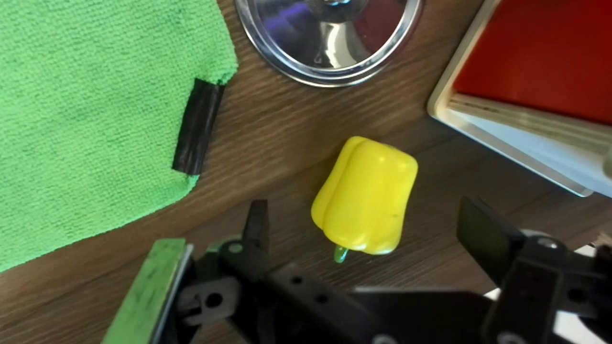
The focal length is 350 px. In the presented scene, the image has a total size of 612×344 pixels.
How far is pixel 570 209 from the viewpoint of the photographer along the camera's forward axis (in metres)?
0.27

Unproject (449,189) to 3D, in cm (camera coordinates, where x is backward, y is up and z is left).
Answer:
(-23.5, -1.1, -9.5)

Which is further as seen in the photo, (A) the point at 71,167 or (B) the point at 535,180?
(B) the point at 535,180

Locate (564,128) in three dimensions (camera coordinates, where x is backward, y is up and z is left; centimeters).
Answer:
(-13.1, 1.7, -9.6)

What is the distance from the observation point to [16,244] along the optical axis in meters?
0.18

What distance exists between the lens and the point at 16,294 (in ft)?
0.64

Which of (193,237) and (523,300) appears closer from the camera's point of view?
(523,300)

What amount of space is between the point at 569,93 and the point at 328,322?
0.411ft

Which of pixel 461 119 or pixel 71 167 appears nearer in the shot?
pixel 71 167

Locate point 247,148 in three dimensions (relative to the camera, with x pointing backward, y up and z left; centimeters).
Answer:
(-19.3, 1.4, 3.3)

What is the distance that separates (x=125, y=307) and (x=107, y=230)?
0.12 m

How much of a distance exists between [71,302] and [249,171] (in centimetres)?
12.8

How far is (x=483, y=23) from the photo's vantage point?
0.609 ft

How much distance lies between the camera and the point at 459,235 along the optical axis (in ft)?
0.53

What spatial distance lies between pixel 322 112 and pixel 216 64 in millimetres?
61

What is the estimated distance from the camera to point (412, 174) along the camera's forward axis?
17.7 centimetres

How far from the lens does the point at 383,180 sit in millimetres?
172

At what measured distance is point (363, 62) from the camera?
7.32 inches

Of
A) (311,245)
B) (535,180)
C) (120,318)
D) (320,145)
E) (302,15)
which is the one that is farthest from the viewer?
(535,180)

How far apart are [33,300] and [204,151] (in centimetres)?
13.1

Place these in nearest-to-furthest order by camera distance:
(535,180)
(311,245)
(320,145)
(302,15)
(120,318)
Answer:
(120,318), (302,15), (320,145), (311,245), (535,180)

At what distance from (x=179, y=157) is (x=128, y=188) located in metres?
0.03

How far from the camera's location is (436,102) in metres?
0.20
